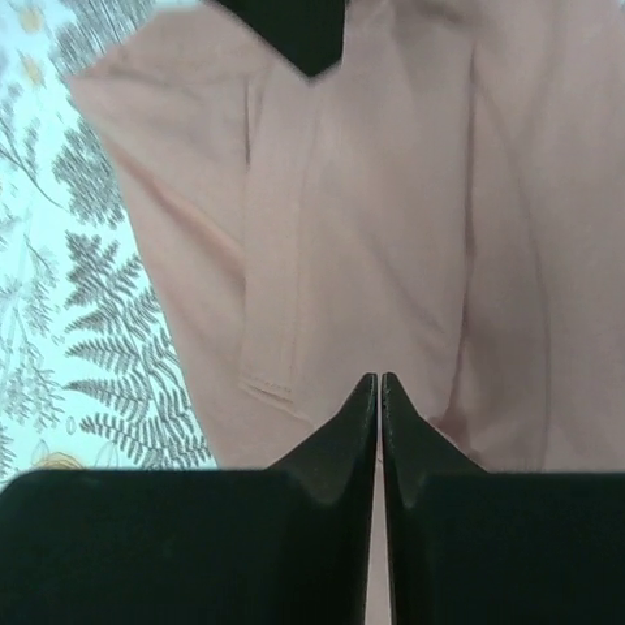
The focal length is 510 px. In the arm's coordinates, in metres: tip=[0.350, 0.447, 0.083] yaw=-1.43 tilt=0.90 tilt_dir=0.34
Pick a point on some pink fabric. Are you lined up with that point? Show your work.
Pink fabric: at (458, 214)
Going straight down, the gripper lands at: (424, 363)
Gap right in the image ≈ 0.015 m
Gap up in the image ≈ 0.064 m
Image right, in the arm's axes = (cos(yaw), sin(yaw)) = (cos(-1.43), sin(-1.43)) = (0.140, -0.990)
Image up, in the arm's axes = (-sin(yaw), cos(yaw)) = (0.990, 0.140)
Move = gap right * image right + gap up * image up = 0.015 * (0.140, -0.990) + 0.064 * (0.990, 0.140) = (0.065, -0.006) m
Goal = tip + move = (0.350, 0.447) + (0.065, -0.006) = (0.415, 0.441) m
Length of the move = sqrt(0.065^2 + (-0.006)^2) = 0.065 m
Lined up (within 0.02 m)? 0.065 >= 0.02, so no
